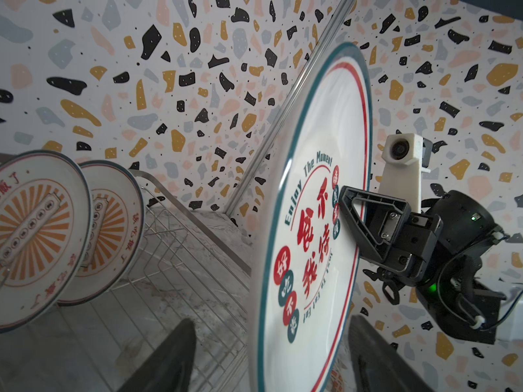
Wrist camera view: which way, up or down, to aim the gripper at the dish rack @ 82,347? Use a full sentence.

For pointing at the dish rack @ 82,347, the required shift in the wrist image is down.

How far away is the red-character plate @ 115,191 from the hand's fingertips? No need to be exact. Use a full sentence.

The straight-line distance between the gripper tips and the red-character plate @ 115,191 is 12 inches.

how far ahead along the gripper direction is the dish rack @ 82,347
No need to be exact. Use a full sentence.

The forward offset of the dish rack @ 82,347 from the gripper's fingertips along the approach axis is 4 inches.

I need to line up with the dish rack @ 82,347. How far sideways? No need to be exact. Use a full sentence.

I need to move sideways to line up with the dish rack @ 82,347, and the move is 9 inches to the left.

